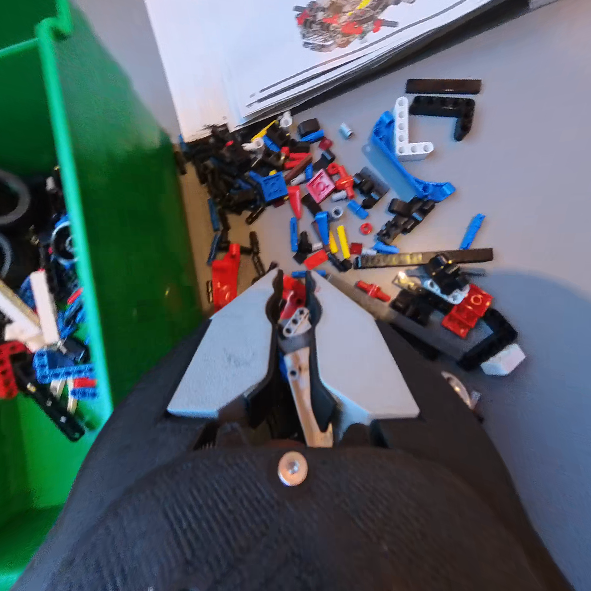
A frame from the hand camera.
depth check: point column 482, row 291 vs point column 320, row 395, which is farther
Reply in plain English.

Between point column 482, row 291 and point column 320, row 395, the object deeper in the scene is point column 482, row 291.

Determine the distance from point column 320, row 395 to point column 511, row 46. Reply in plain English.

The 3D distance between point column 320, row 395 and point column 511, row 46 comes to 0.257 m.

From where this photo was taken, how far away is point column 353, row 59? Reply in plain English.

From where the picture was taken, point column 353, row 59 is about 0.161 m away.

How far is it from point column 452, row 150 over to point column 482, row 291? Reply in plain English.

The distance from point column 452, row 150 to point column 482, row 291 is 0.099 m.

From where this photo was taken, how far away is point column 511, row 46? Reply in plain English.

Point column 511, row 46 has a depth from the camera of 0.166 m.

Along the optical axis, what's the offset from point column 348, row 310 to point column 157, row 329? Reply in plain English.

From the viewpoint, point column 157, row 329 is farther than point column 348, row 310 by approximately 0.025 m.

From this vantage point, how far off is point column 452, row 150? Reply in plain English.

From the viewpoint of this photo, point column 452, row 150 is 0.170 m away.

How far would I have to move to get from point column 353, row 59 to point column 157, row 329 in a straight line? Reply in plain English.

Going straight from point column 353, row 59 to point column 157, row 329 covers 0.205 m.

